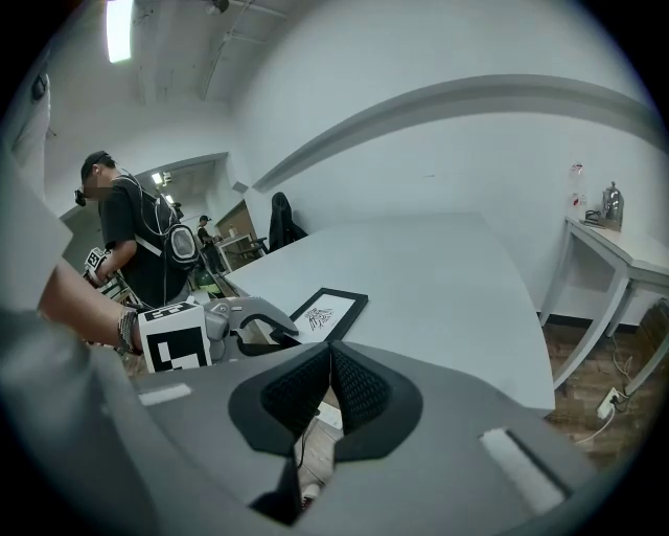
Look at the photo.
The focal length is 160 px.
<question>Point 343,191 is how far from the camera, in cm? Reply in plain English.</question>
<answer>Approximately 131 centimeters.</answer>
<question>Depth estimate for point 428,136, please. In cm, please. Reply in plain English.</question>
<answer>72 centimeters, roughly.</answer>
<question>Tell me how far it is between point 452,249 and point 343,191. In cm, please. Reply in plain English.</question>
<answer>Approximately 113 centimeters.</answer>
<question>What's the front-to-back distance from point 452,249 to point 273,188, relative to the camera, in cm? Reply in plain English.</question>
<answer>Estimated 157 centimeters.</answer>
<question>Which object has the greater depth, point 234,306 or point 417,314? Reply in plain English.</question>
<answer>Point 417,314, by depth.</answer>
